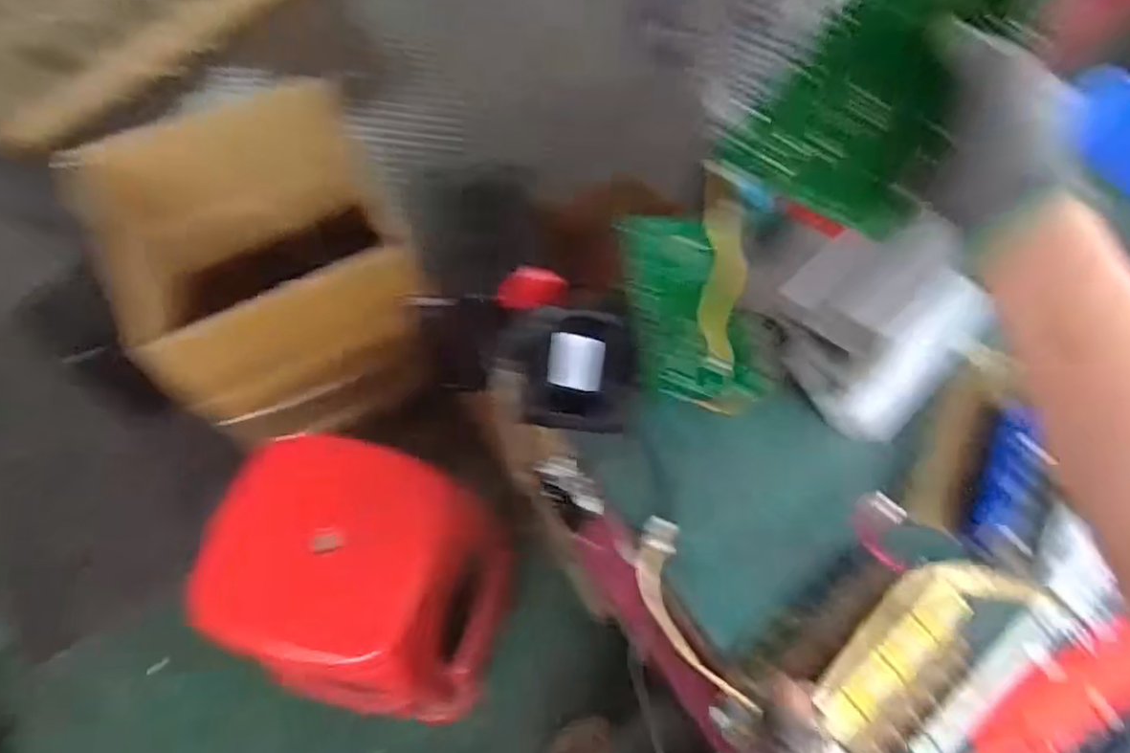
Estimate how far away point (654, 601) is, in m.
0.604
